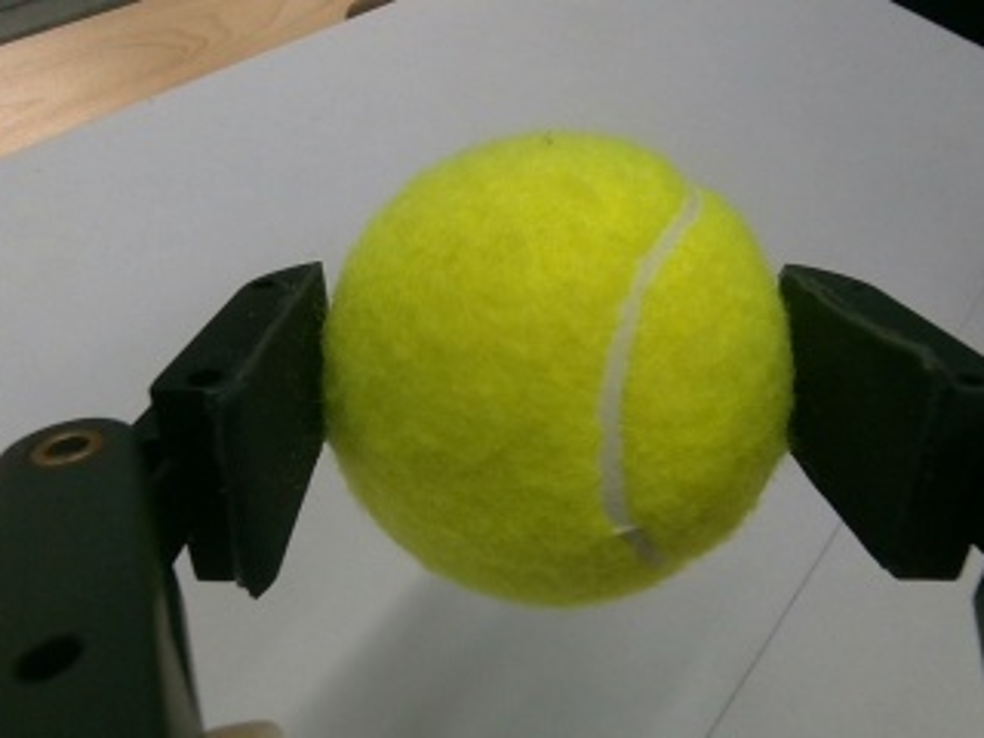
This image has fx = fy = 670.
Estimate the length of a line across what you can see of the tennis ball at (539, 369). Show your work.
True size ≈ 6.8 cm
Edge pixels: (327, 369), (791, 369)
Size in the image = 791 - 327 = 464 px
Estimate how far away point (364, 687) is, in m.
0.162
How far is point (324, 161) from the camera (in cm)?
26.5
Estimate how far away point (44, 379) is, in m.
0.197
